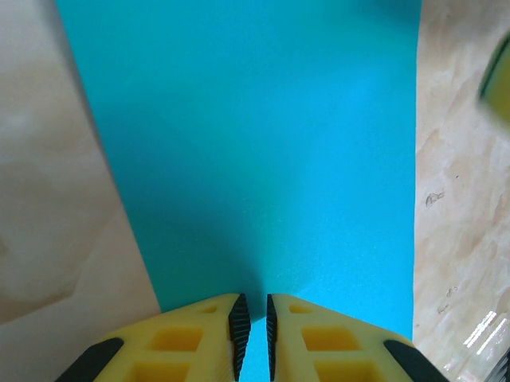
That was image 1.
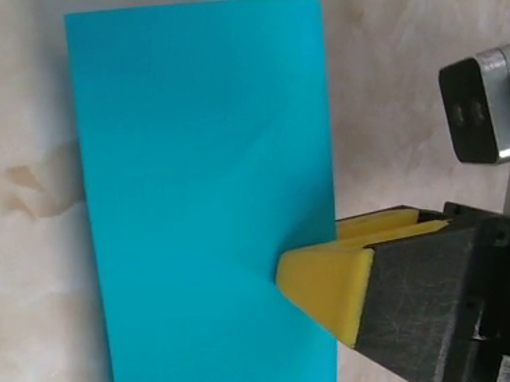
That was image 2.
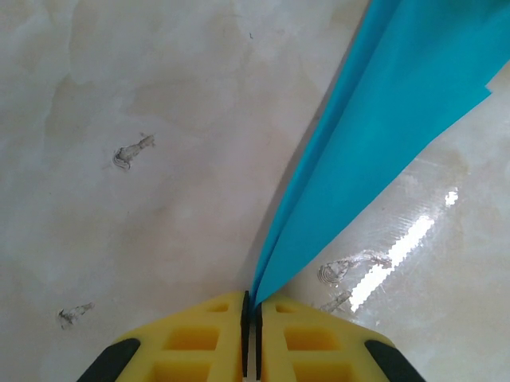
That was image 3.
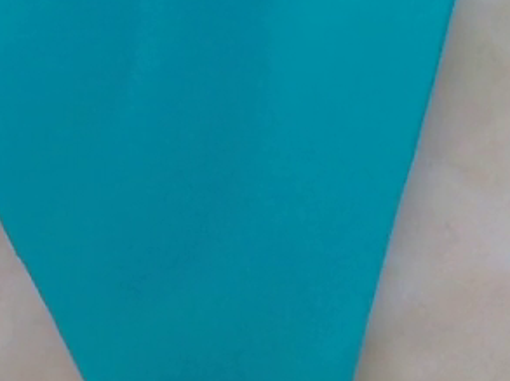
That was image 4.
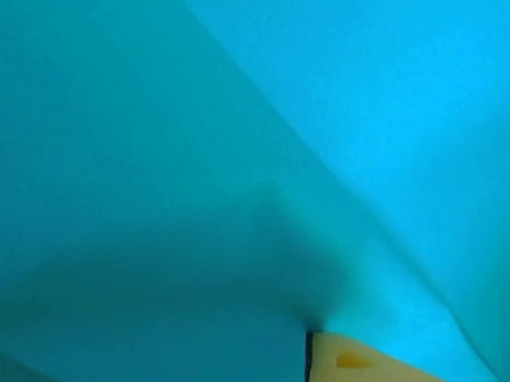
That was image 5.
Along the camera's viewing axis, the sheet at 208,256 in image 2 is 20.2 cm out.
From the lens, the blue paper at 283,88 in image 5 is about 8.0 cm away.
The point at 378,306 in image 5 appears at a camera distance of 10.4 cm.
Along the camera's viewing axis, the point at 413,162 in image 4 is 8.5 cm out.
